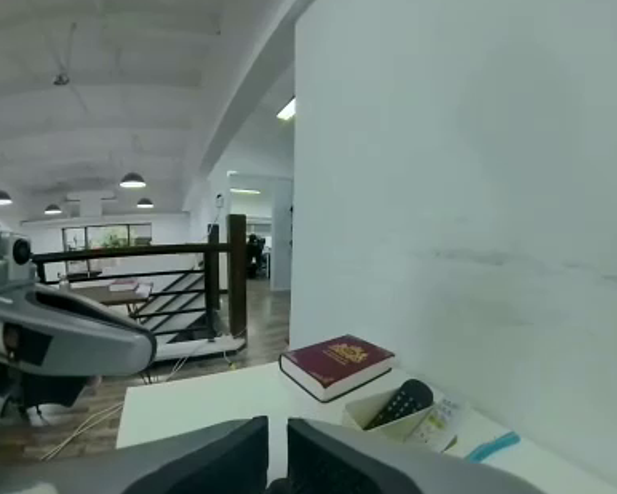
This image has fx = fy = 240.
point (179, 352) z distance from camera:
167.6 cm
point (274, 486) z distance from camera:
16.5 cm
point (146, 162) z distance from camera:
456.4 cm
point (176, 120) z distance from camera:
398.4 cm
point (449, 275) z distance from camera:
44.4 cm
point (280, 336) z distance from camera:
240.8 cm
